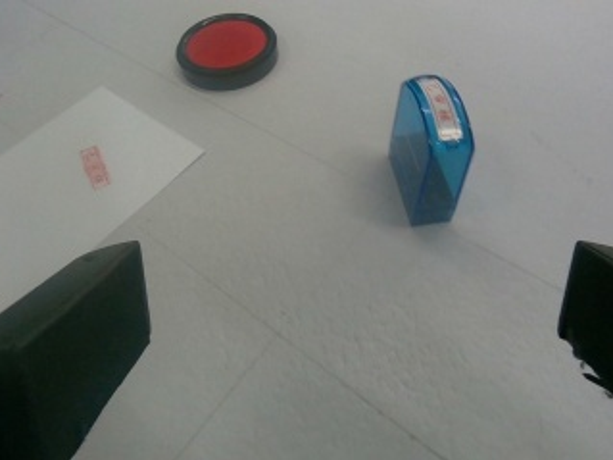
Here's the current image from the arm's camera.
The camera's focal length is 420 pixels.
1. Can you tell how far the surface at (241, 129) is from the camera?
The camera is 25.7 cm from the surface at (241, 129).
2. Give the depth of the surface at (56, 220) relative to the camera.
The surface at (56, 220) sits about 23.2 cm away.
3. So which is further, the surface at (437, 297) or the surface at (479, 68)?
It's the surface at (479, 68).
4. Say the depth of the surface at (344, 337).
Approximately 18.4 cm.
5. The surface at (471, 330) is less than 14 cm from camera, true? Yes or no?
No
